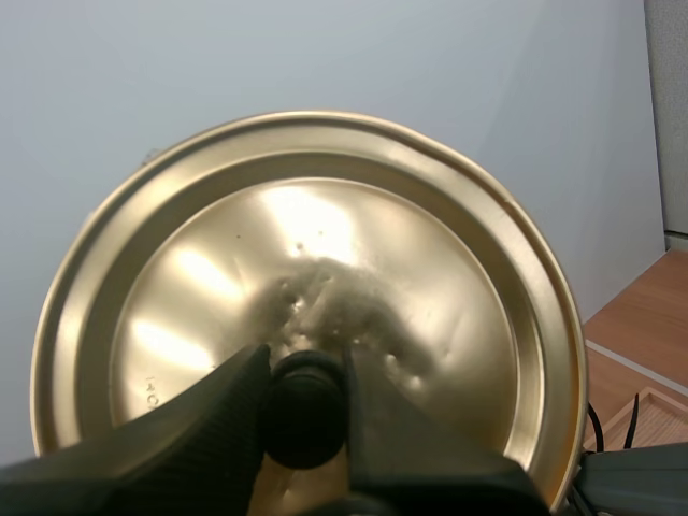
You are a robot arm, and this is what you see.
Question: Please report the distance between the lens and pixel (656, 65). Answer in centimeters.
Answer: 61.7cm

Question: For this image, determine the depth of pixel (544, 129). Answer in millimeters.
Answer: 559mm

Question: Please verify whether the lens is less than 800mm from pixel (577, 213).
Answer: yep

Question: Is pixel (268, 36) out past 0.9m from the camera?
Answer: nope

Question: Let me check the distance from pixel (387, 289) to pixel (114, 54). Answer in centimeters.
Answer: 31.8cm

